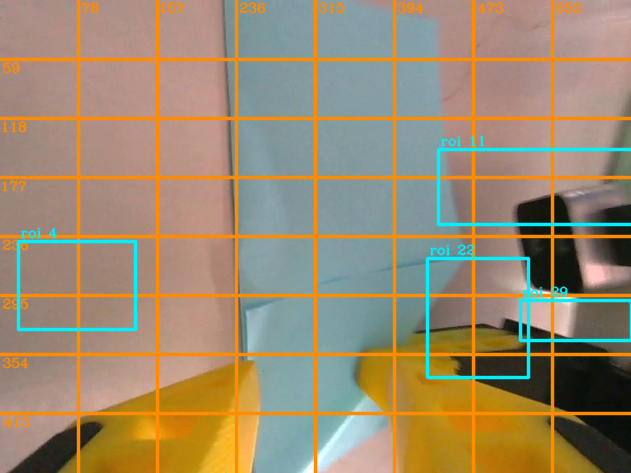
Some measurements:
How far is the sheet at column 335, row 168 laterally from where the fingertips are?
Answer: 0.2 in right.
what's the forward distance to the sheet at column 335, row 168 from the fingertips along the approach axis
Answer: 2.8 in ahead.
